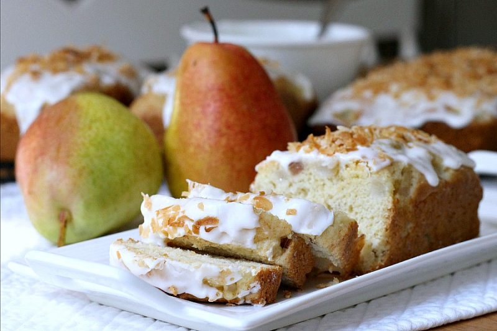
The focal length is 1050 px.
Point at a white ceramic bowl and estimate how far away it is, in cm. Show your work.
Position in the image: (294, 46)
Endpoints: (184, 26), (360, 59)
Span in pixels = √((360 − 184)² + (59 − 26)²) = 179 px
Actual span ≈ 14.3 cm
Depth = focal length × actual span ÷ span in pixels = 1050 × 14.3 ÷ 179 = 83.9 cm
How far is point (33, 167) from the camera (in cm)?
56.7
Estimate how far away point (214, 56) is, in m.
0.593
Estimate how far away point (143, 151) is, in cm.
58.9
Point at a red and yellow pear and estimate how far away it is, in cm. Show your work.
Position in the image: (222, 118)
Endpoints: (212, 184), (233, 44)
Span in pixels = √((233 − 212)² + (184 − 44)²) = 142 px
Actual span ≈ 7.9 cm
Depth = focal length × actual span ÷ span in pixels = 1050 × 7.9 ÷ 142 = 58.4 cm
